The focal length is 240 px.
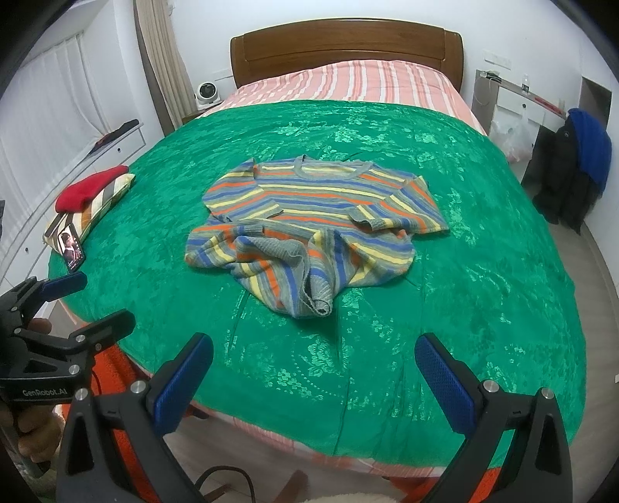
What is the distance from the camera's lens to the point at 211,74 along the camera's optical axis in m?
1.579

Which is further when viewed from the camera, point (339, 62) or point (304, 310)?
point (339, 62)

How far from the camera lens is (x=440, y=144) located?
55.8cm

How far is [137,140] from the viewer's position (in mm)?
1624

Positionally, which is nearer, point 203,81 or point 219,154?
point 219,154

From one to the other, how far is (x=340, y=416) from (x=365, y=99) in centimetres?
130.2

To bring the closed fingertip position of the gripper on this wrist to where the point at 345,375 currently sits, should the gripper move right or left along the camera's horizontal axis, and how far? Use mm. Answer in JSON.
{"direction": "right", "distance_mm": 33}

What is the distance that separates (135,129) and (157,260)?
2.284m

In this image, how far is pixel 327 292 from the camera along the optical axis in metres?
0.231

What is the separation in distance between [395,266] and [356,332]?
0.319 feet

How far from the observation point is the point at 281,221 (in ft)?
1.276

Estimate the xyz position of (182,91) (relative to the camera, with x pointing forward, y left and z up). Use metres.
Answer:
(1.654, 1.320, 1.755)

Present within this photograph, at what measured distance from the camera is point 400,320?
26.6 cm

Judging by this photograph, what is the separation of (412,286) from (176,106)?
261.9cm

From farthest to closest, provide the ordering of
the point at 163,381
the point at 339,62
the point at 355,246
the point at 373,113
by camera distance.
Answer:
1. the point at 339,62
2. the point at 373,113
3. the point at 355,246
4. the point at 163,381

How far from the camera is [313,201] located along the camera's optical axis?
0.424 meters

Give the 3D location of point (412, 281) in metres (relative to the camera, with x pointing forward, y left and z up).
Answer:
(0.297, -0.131, -0.022)

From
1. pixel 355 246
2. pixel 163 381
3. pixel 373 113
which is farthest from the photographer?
pixel 373 113

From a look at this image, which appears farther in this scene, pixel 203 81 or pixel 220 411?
pixel 203 81

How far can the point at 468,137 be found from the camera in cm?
62.3

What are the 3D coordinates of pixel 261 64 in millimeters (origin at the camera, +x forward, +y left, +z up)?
(1364, 408, 1598)

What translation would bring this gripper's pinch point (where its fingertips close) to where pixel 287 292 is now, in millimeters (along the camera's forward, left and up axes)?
(148, 31, 5)

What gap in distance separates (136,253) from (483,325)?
0.607m

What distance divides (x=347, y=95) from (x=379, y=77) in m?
0.287

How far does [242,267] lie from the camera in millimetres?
313

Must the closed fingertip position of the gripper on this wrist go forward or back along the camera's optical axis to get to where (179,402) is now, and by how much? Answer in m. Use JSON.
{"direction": "back", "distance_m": 0.058}

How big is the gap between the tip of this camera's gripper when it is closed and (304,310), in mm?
107
